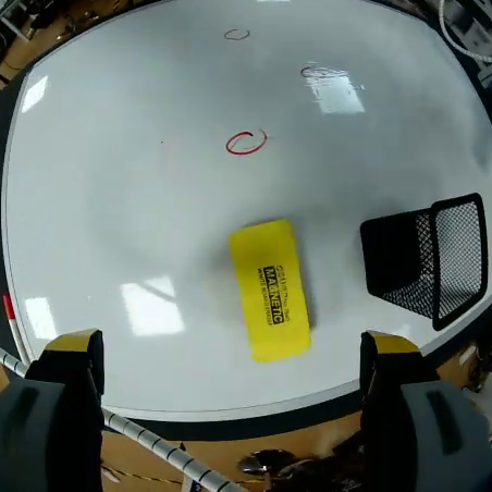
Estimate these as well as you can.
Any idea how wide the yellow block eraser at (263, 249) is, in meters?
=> roughly 0.047 m
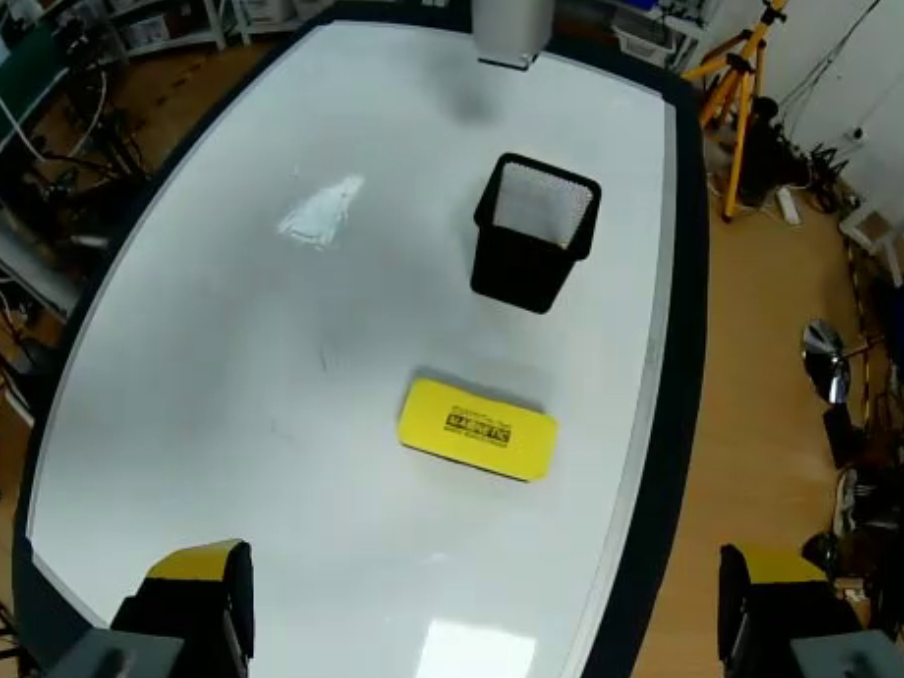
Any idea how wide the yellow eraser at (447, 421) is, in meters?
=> roughly 0.047 m
